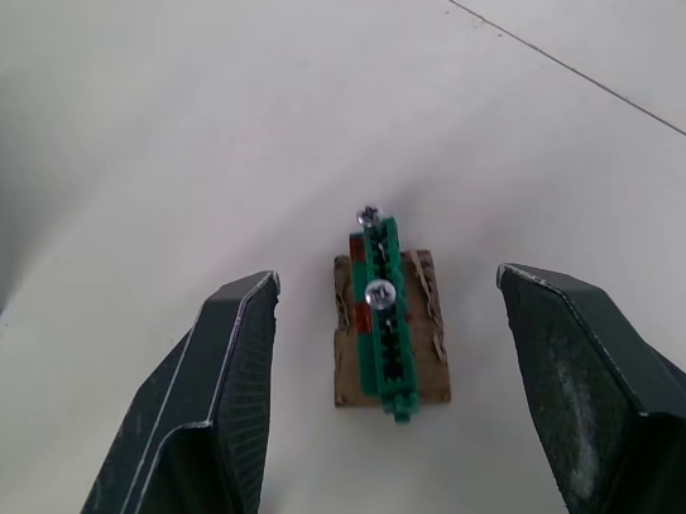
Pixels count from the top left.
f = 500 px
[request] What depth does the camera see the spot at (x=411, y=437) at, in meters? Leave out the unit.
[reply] 0.113
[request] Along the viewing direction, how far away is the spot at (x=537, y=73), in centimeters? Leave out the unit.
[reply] 16.7
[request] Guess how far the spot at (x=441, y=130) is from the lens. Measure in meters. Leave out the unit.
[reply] 0.160
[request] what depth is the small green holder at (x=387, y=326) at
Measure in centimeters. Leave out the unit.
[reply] 11.1
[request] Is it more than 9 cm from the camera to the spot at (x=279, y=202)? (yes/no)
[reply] yes
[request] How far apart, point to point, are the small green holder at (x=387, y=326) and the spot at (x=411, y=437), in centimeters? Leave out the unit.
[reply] 2.7
